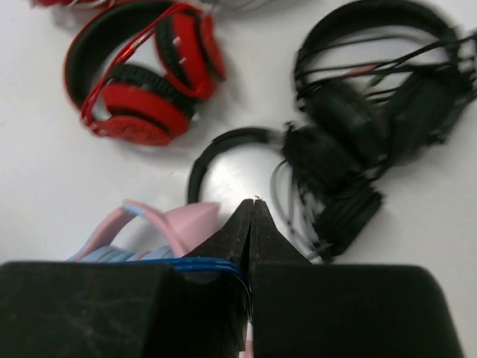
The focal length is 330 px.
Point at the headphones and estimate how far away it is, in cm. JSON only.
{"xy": [151, 108], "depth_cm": 28.5}
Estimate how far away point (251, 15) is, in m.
0.387
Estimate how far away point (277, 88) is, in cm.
35.8
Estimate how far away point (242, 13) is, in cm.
38.9
